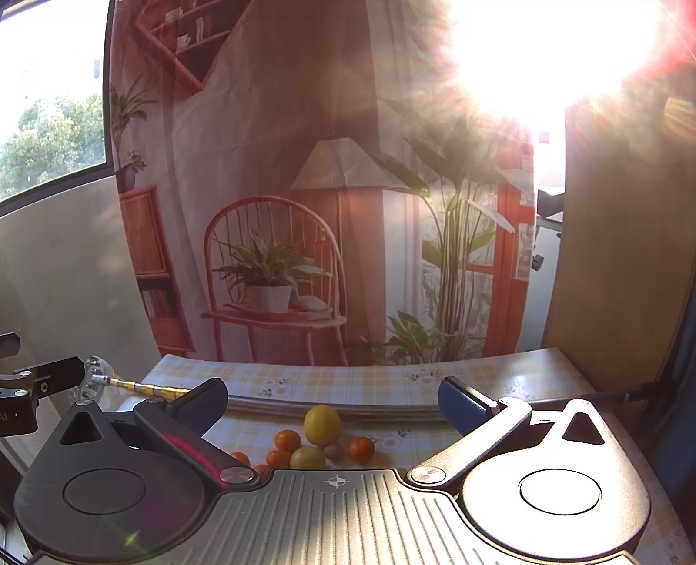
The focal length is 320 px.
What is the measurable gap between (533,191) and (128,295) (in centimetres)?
145.9

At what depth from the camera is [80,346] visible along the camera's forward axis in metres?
1.09

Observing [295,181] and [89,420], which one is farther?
[295,181]

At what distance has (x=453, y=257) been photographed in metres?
0.76

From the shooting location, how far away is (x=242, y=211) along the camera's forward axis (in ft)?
2.70

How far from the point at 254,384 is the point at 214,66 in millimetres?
811

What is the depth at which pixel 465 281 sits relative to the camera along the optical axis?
778 millimetres

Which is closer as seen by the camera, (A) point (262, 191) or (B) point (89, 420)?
(B) point (89, 420)

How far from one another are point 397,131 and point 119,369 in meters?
1.43

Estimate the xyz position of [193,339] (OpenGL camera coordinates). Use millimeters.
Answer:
(-478, -123, -1036)

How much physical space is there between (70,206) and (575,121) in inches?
62.92

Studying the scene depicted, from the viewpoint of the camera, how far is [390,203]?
2.439 feet

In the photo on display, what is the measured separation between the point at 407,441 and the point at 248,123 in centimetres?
78.7

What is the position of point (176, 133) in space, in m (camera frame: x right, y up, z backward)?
(-0.447, 0.485, -0.757)

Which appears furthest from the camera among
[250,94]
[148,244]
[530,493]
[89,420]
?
[148,244]

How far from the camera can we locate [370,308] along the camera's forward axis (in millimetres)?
880

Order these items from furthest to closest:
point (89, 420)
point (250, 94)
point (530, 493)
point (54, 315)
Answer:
point (54, 315) > point (250, 94) > point (89, 420) > point (530, 493)

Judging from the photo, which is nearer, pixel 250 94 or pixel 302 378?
pixel 302 378

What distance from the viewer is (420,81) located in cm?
60.0

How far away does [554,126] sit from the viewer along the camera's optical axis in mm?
592

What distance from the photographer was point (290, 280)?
2.908 ft

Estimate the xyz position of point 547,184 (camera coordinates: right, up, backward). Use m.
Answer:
(0.561, 0.313, -0.676)

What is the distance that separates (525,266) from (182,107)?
102.0cm
